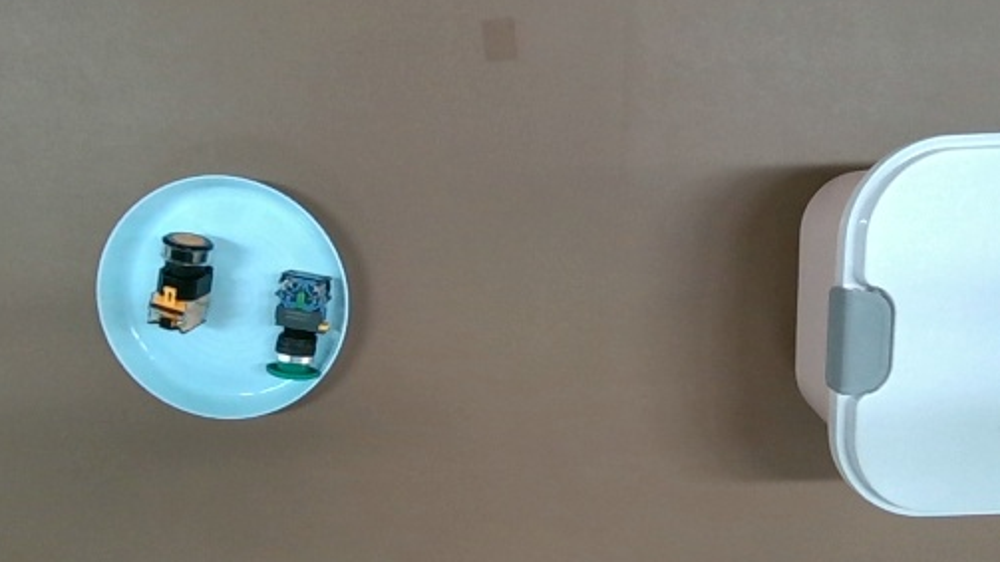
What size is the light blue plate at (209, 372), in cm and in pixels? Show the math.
True span ≈ 18.4 cm
Edge pixels: (98, 296), (346, 296)
Span in pixels = 346 - 98 = 248 px
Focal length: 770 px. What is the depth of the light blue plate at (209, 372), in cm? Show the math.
Depth = focal length * true span / span in pixels = 770 * 18.4 / 248 = 57.1 cm
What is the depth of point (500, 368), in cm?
61.1
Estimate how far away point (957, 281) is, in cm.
46.0
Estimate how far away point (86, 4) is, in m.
0.550
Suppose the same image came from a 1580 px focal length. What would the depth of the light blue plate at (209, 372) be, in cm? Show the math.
Depth = focal length * true span / span in pixels = 1580 * 18.4 / 248 = 117.2 cm
